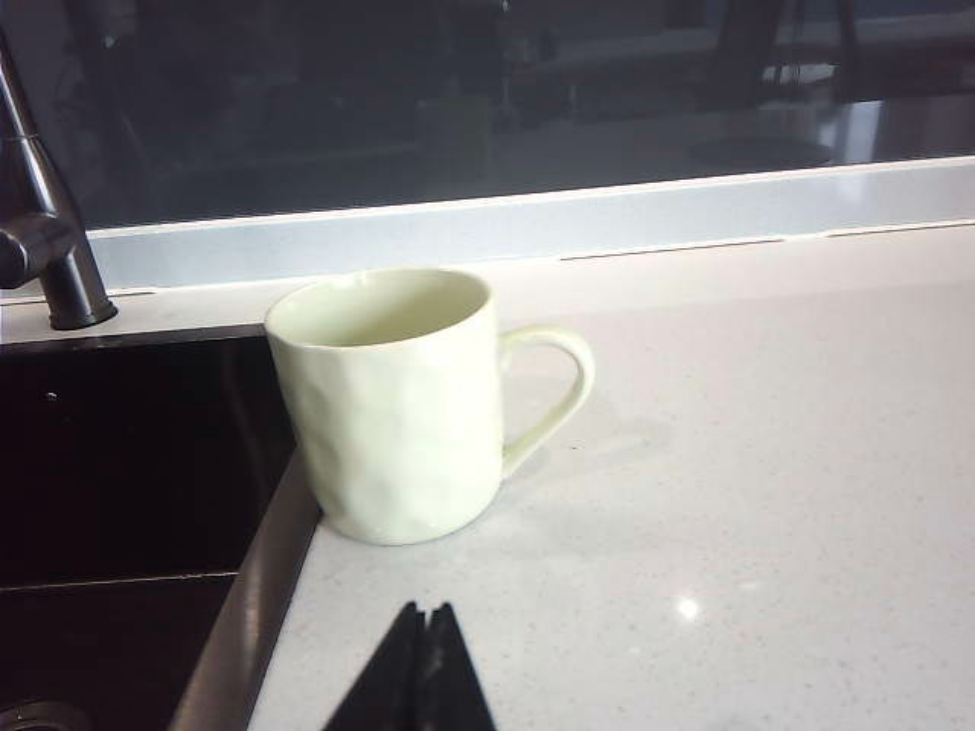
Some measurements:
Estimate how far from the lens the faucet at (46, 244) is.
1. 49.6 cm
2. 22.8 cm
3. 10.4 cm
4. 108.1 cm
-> 1
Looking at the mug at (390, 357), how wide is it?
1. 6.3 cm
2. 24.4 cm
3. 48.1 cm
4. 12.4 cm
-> 4
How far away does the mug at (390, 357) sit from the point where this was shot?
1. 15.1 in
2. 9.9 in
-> 2
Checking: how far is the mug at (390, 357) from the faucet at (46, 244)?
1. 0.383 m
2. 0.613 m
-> 1
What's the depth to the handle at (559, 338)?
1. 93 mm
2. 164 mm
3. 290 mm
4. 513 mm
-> 3
